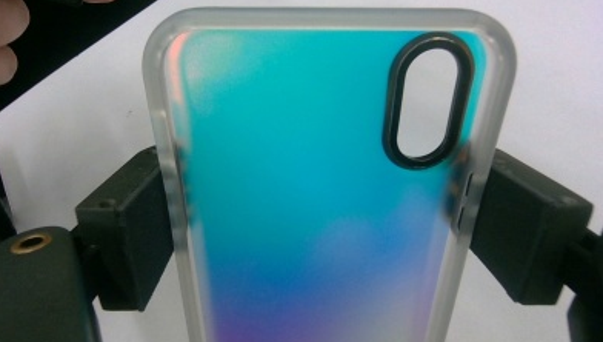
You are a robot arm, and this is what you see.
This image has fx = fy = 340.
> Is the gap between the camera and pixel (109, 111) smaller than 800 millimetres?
yes
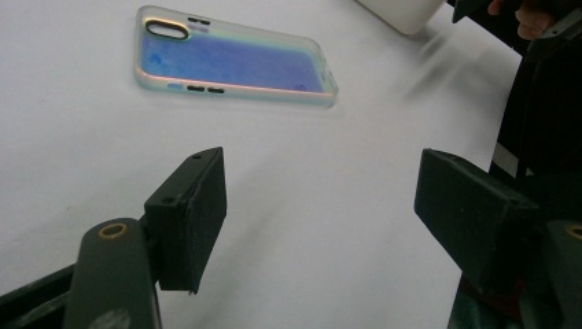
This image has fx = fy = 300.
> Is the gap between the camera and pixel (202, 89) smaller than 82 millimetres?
no
